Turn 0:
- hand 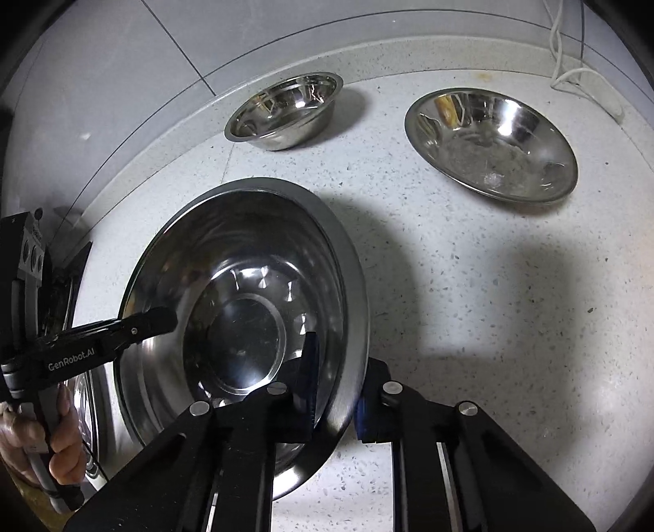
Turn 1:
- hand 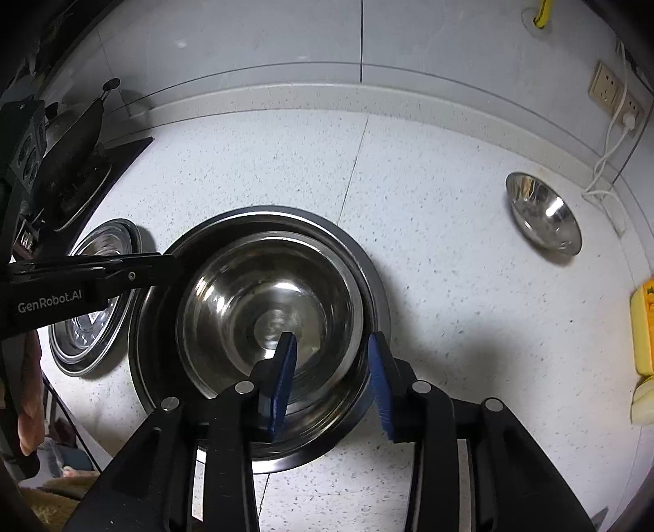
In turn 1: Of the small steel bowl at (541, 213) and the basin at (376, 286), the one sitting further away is the small steel bowl.
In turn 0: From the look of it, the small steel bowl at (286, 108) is 8.9 inches from the camera.
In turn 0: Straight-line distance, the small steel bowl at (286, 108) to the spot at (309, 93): 1.2 inches.
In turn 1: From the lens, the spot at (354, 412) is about 4.7 inches away.
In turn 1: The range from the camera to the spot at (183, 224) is 9.8 inches.
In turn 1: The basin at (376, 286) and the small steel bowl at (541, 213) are 10.7 inches apart.
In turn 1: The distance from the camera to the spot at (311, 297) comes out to 7.4 inches.
